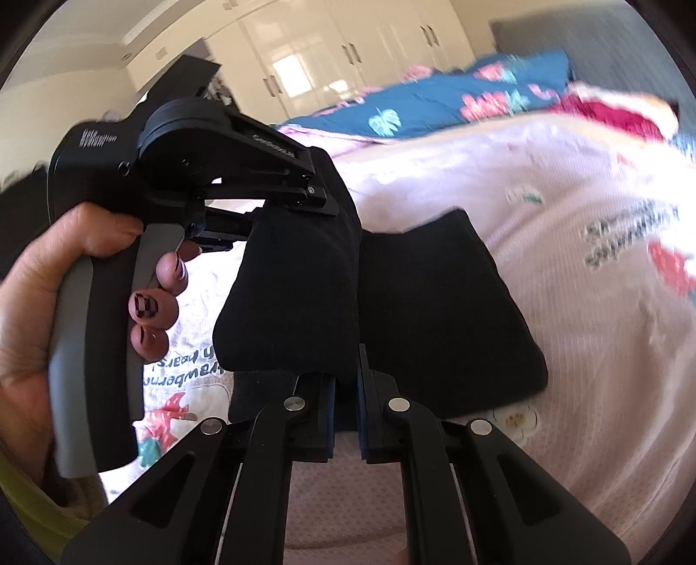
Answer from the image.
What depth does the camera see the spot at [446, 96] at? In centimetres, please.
approx. 69.0 cm
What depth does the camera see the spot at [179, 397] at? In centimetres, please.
approx. 25.9 cm
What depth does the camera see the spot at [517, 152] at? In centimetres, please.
approx. 38.9 cm
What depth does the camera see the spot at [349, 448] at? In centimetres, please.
approx. 15.3 cm
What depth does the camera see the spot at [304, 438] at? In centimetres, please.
approx. 6.8 cm
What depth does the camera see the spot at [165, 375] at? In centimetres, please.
approx. 30.2 cm
